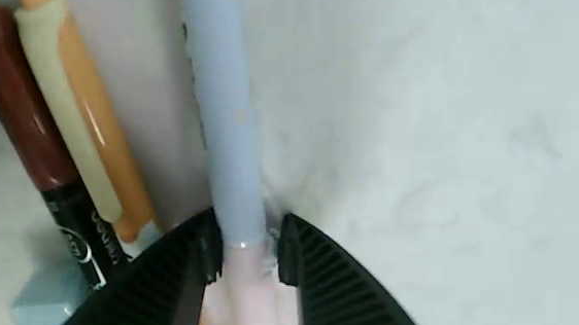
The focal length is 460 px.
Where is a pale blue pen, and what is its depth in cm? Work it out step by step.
Pixel: (224, 108)
Edge pixels: (208, 161), (258, 153)
Span in the image = √((258 - 208)² + (161 - 153)²) = 51 px
True span ≈ 1.3 cm
Distance = focal length · true span / span in the image = 460 · 1.3 / 51 = 11.7 cm
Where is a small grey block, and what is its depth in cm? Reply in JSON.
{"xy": [44, 297], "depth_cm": 14.6}
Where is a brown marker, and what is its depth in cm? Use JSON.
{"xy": [18, 86], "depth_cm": 12.5}
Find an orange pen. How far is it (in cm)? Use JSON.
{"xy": [96, 128], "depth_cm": 13.1}
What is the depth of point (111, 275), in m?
0.135
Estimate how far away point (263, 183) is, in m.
0.146
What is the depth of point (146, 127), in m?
0.140
